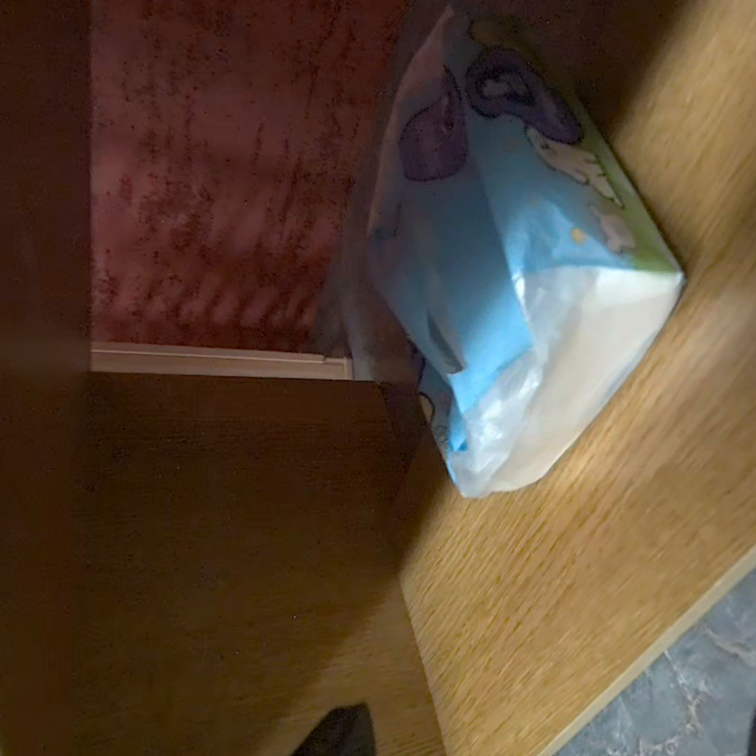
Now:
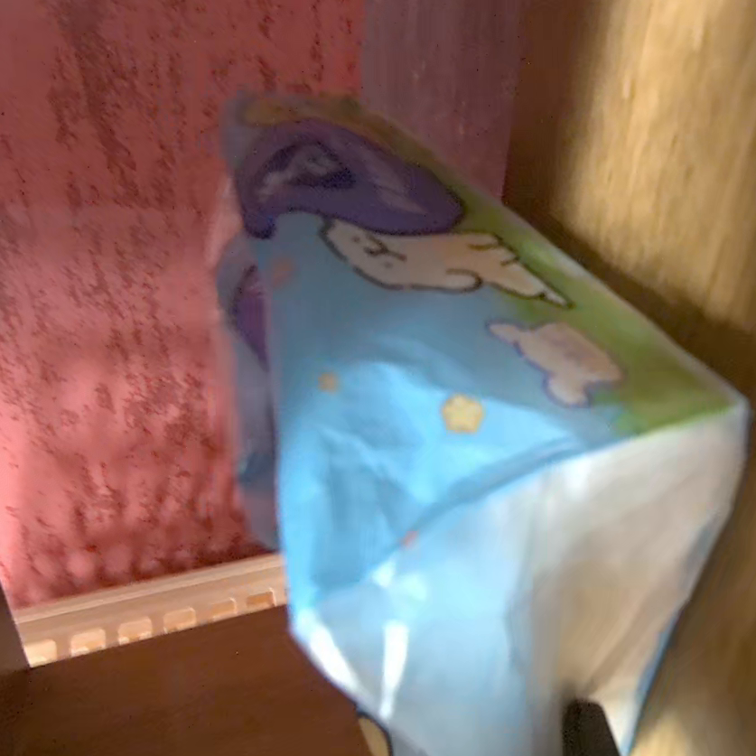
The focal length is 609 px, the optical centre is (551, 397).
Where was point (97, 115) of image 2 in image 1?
out of view
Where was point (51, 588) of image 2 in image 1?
hidden
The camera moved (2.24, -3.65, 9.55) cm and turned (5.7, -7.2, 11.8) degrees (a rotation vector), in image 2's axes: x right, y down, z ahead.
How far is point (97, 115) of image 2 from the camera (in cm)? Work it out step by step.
In image 1: out of view, so can't triangulate
Depth by eye ≈ 31.4 cm
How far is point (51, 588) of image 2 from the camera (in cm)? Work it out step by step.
In image 1: hidden, so can't triangulate
Depth by eye ≈ 48.3 cm
